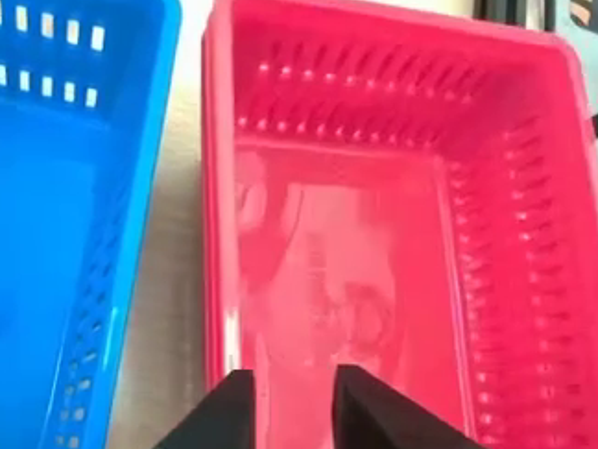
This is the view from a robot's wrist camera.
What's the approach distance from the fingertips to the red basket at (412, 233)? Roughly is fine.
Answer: 13 centimetres
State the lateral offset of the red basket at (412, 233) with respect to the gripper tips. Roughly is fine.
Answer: right 6 centimetres
